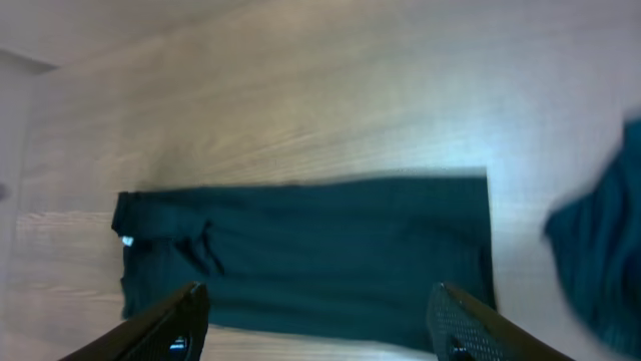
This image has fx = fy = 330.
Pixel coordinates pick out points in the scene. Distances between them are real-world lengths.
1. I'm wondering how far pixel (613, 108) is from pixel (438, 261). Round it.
25 centimeters
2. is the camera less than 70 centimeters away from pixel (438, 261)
Yes
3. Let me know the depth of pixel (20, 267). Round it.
80 centimeters
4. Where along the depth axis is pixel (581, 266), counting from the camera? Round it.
32 centimeters
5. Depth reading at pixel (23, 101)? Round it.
86 centimeters
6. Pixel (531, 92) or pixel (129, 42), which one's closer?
Pixel (531, 92)
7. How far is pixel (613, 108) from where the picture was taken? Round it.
34 centimeters
